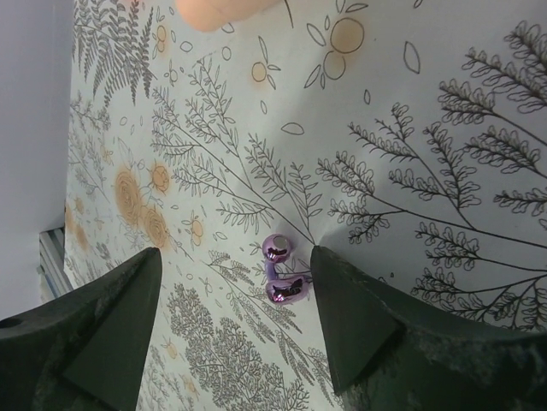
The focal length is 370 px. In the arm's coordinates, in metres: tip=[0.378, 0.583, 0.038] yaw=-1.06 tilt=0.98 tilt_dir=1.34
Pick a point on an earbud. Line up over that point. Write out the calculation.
Earbud: pixel (286, 291)
Where the gripper would land: (267, 244)
Gap right in the image ≈ 0.011 m
Gap up in the image ≈ -0.019 m
Image right, in the arm's axes = (cos(yaw), sin(yaw)) = (cos(-1.06), sin(-1.06)) = (0.489, -0.872)
Image up, in the arm's axes = (-sin(yaw), cos(yaw)) = (0.872, 0.489)
Move = gap right × image right + gap up × image up = 0.011 × (0.489, -0.872) + (-0.019) × (0.872, 0.489) = (-0.011, -0.019) m
New position = tip + move = (0.378, 0.583) + (-0.011, -0.019) = (0.367, 0.564) m
Length of the move = √((-0.011)² + (-0.019)²) = 0.022 m
Lined up to begin with (within 0.02 m)? 0.022 ≥ 0.02, so no
